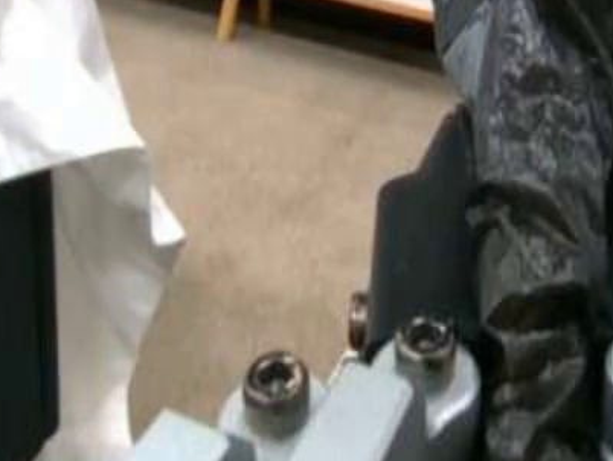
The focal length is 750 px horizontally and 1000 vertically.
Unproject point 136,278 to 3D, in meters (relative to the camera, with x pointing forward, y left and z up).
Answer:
(0.543, 0.115, -0.024)

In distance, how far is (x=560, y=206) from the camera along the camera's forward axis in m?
0.098

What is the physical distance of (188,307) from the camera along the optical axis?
1.014 meters

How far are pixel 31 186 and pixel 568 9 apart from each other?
0.414 m

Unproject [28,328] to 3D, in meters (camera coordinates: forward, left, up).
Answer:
(0.501, 0.171, -0.045)

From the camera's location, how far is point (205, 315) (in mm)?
1004

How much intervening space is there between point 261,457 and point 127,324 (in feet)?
1.667

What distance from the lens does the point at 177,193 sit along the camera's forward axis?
4.140 ft

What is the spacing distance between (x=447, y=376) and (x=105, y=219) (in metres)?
0.436

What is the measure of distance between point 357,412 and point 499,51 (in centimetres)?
5.0

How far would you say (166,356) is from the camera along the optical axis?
0.930 m

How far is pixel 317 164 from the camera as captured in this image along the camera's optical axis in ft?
4.587

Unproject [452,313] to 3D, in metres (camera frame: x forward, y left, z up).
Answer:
(0.100, -0.020, -0.008)

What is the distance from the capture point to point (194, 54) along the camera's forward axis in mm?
1805

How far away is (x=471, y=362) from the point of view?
0.305 ft

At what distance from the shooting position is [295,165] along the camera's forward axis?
138.8 centimetres
